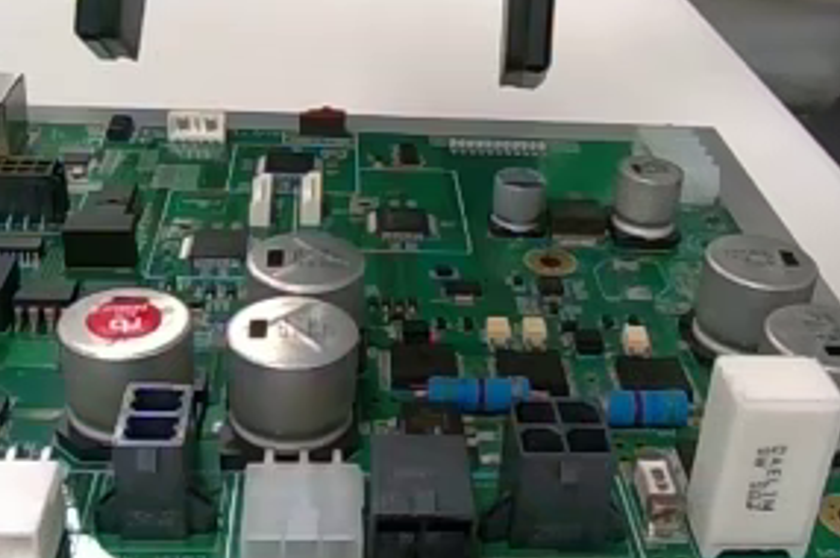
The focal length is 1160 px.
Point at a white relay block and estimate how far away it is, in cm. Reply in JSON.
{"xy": [765, 450], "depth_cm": 13.8}
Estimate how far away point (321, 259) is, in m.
0.172
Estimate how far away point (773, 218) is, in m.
0.231
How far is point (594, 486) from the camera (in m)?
0.141
